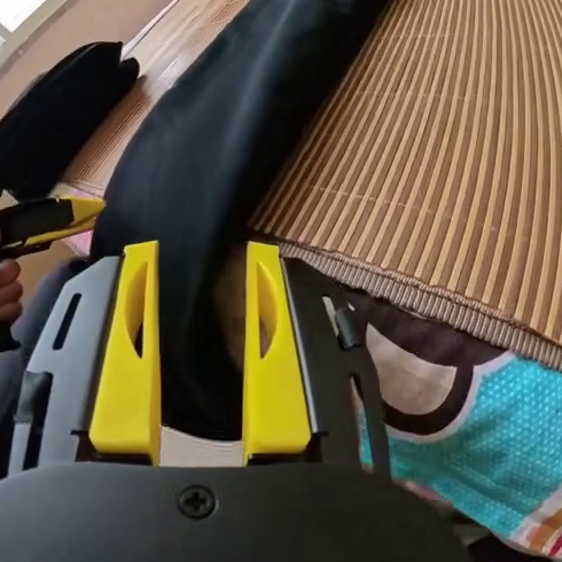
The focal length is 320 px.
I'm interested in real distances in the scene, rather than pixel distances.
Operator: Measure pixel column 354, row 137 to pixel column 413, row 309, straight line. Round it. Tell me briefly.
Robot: About 12 cm apart.
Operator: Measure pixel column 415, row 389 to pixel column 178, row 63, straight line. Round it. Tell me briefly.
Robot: About 55 cm apart.
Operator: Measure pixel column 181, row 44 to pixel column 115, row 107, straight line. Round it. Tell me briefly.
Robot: About 18 cm apart.
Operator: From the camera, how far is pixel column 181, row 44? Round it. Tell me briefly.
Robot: Estimated at 49 cm.
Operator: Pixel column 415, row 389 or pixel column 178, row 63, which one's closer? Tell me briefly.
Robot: Pixel column 415, row 389 sits closer.
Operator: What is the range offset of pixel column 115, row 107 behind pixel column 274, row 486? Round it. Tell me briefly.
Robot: Pixel column 115, row 107 is 43 cm farther back.
